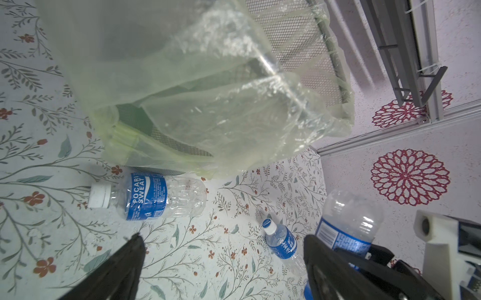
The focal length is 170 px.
> length the Pocari Sweat bottle please
Tell me briefly.
Somewhere around 7.6 in.
> What's the depth to the floral mat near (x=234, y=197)? Answer in a sentence.
It's about 15.8 in away.
